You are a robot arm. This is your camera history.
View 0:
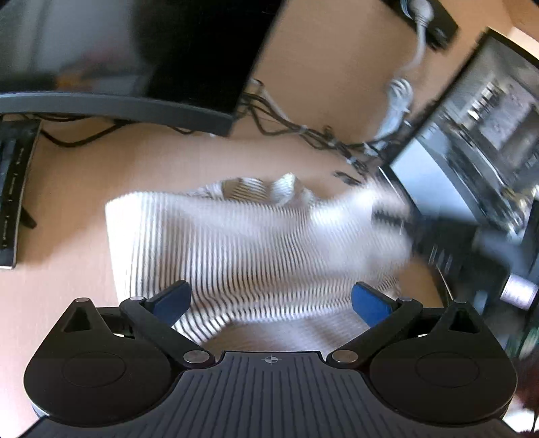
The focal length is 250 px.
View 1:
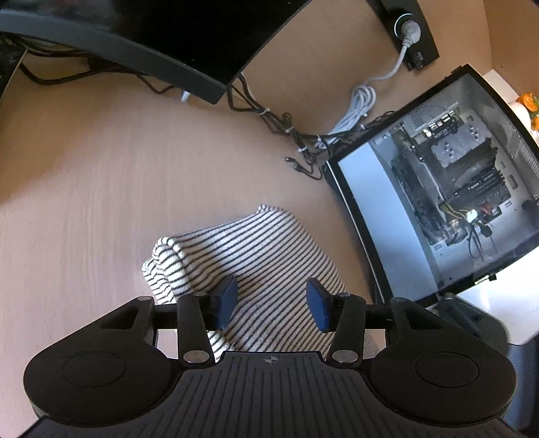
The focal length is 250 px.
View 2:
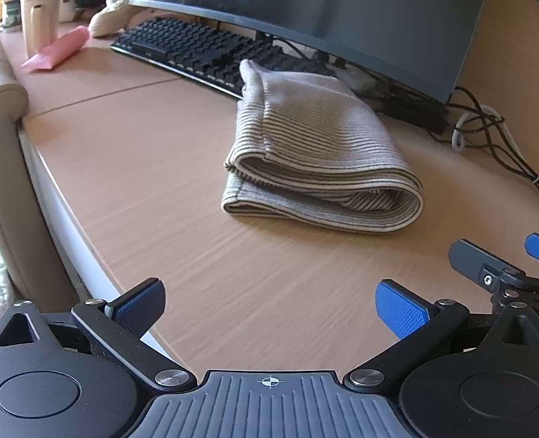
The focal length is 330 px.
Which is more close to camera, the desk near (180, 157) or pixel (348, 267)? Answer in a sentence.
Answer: The closer one is pixel (348, 267).
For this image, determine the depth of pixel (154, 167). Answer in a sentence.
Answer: It's 28.0 cm away.
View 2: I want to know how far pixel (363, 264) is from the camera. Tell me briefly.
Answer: Roughly 23.8 cm.
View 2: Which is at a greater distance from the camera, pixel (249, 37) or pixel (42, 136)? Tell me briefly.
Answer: Probably pixel (249, 37).
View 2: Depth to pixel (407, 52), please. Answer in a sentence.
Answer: The camera is 34.5 cm from pixel (407, 52).
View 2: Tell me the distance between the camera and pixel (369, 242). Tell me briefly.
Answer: Approximately 25.9 cm.
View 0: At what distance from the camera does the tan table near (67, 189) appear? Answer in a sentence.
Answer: It's roughly 18.5 cm from the lens.
